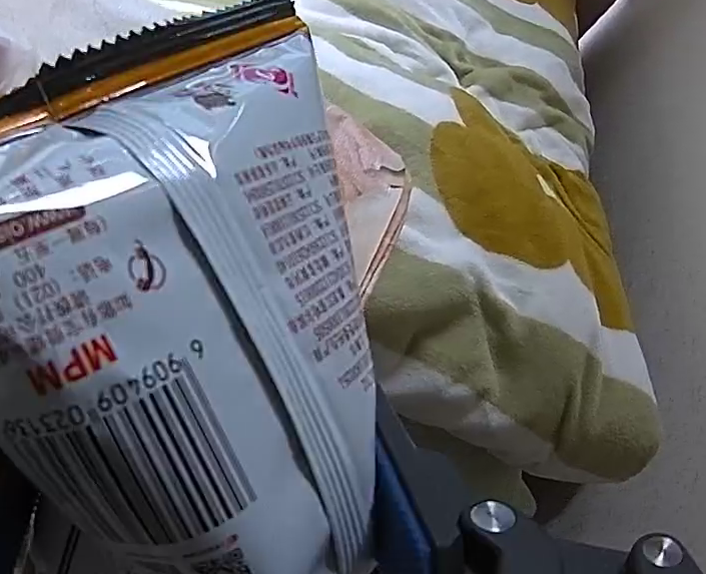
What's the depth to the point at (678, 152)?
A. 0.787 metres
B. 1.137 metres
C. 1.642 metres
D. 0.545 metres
A. 0.787 metres
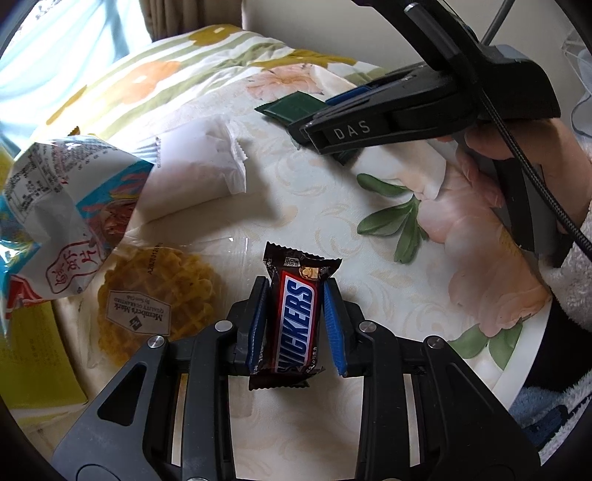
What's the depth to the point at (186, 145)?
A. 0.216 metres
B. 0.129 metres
B. 0.129 metres
